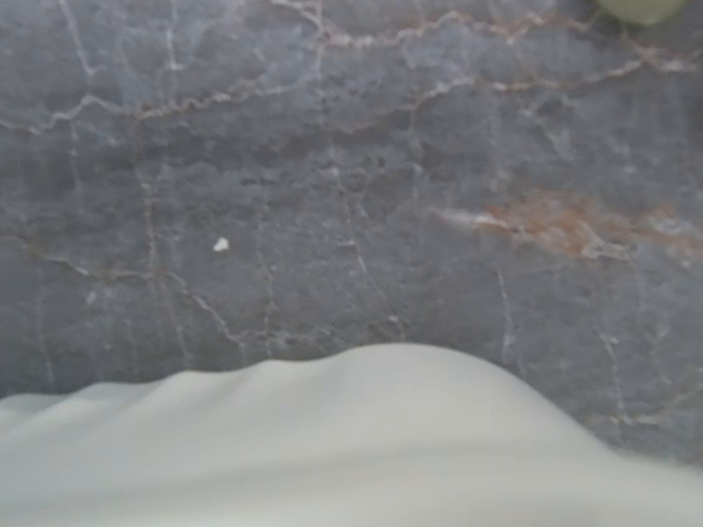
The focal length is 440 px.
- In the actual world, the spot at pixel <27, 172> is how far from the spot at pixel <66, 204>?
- about 0.9 cm
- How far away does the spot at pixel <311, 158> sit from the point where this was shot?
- about 8.7 cm
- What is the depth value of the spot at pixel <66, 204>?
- about 9.0 cm
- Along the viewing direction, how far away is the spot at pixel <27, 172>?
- about 8.9 cm
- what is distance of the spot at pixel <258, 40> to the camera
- about 8.5 cm
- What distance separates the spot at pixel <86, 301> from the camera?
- about 9.2 cm
